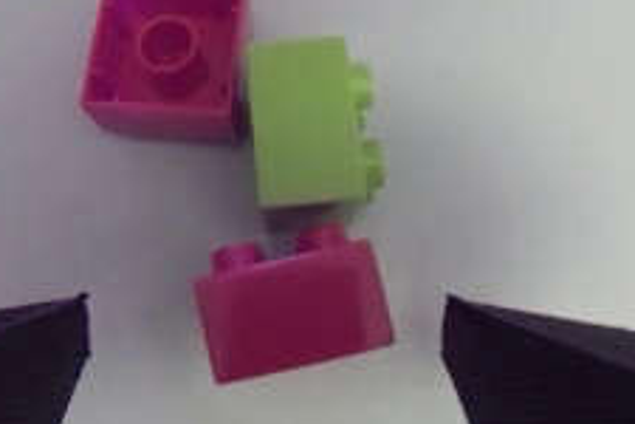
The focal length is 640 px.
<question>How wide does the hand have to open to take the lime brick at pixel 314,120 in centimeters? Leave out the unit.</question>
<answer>2.1</answer>
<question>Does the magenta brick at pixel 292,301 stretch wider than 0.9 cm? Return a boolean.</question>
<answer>true</answer>
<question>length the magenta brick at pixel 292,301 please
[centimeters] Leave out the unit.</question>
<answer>3.2</answer>
